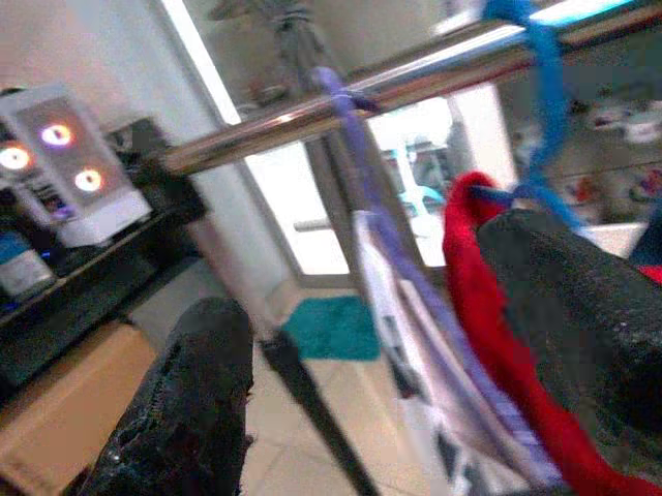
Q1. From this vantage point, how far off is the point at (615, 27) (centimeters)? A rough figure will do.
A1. approx. 13 cm

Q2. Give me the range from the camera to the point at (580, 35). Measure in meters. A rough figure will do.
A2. approx. 0.13 m

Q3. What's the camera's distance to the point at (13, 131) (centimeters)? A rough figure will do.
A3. approx. 104 cm

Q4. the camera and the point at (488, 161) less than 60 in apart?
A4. yes

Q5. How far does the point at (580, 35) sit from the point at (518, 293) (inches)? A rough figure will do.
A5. approx. 4 in

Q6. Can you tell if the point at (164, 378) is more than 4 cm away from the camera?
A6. yes

